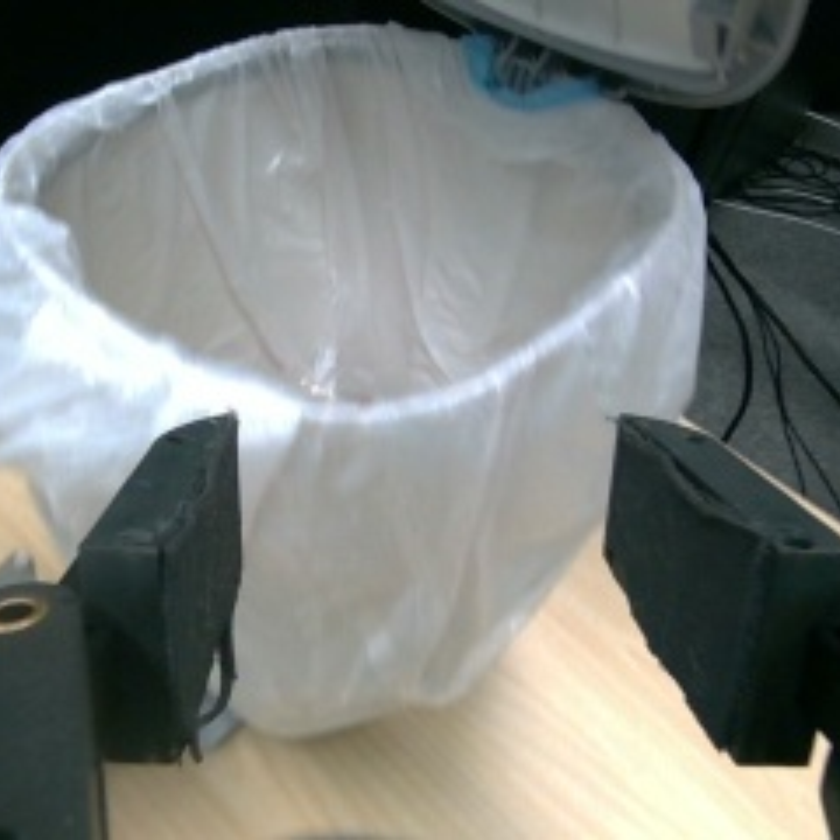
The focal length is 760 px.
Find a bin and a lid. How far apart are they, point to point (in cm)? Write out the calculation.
Bin: at (355, 264), depth ≈ 37.6 cm
Lid: at (635, 36), depth ≈ 24.9 cm
Gap across the image ≈ 10.5 cm
Depth gap = 37.6 - 24.9 = 12.7 cm
Distance = √(gap across the image² + depth gap²) = √(10.5² + 12.7²) = 16.5 cm
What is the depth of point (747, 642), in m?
0.072
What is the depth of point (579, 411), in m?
0.212
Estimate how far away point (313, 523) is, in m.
0.197
